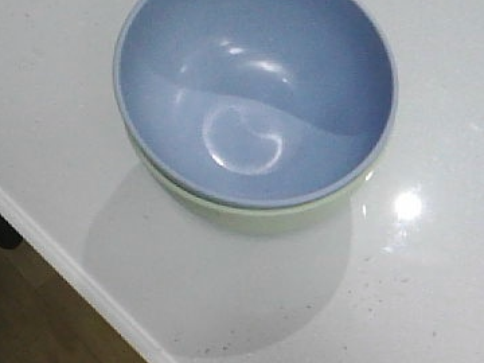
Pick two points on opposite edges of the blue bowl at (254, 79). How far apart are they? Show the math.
Actual span ≈ 13.6 cm
Edge pixels: (116, 87), (394, 87)
Apparent span = 394 − 116 = 278 px
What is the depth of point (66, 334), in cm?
117.1
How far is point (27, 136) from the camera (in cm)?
38.7
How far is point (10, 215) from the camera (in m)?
0.366
